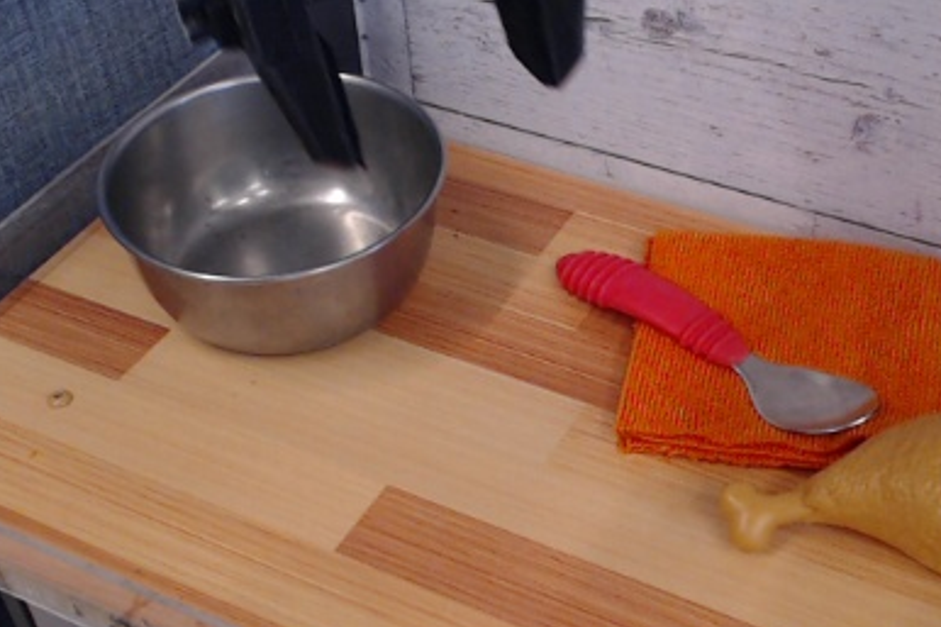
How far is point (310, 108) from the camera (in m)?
0.325
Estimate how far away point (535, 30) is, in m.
0.345
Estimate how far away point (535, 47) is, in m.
0.350
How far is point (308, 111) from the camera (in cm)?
32.5
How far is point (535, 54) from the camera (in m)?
0.352
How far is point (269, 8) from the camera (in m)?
0.306
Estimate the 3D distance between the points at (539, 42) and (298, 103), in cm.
6.0
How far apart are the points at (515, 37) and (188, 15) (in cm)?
8.5
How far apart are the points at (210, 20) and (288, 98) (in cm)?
2.3
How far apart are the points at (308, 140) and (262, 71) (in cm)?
2.0
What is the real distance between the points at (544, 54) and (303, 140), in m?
0.060
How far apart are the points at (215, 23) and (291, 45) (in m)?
0.017
